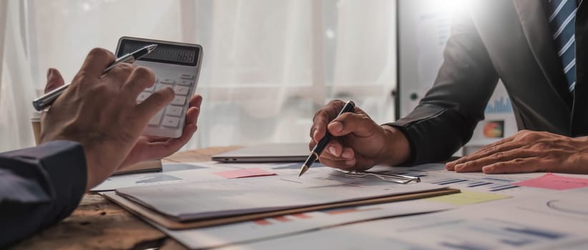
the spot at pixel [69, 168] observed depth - 589 millimeters
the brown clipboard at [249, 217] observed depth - 575 millimeters
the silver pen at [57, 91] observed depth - 695 millimeters
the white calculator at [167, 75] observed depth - 865 millimeters
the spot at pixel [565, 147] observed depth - 889 millimeters
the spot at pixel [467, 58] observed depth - 1288 millimeters
